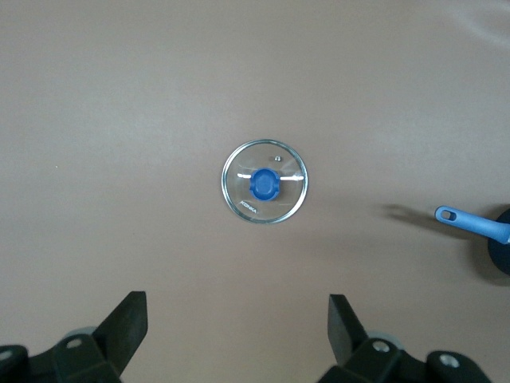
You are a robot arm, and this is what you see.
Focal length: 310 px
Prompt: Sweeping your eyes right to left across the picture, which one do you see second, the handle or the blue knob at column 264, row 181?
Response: The blue knob

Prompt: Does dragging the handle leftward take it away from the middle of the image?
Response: No

